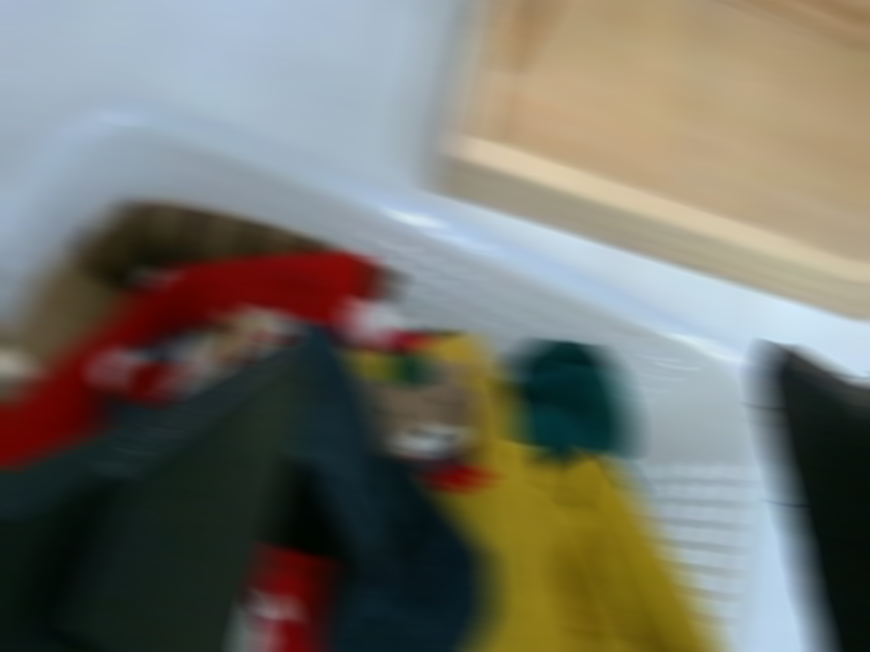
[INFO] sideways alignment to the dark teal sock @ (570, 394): right 2.2 cm
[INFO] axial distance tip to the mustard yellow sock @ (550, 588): 2.2 cm
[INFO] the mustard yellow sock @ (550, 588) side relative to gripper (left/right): right
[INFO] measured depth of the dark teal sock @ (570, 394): 37.9 cm
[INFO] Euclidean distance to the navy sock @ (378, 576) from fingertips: 17.7 cm
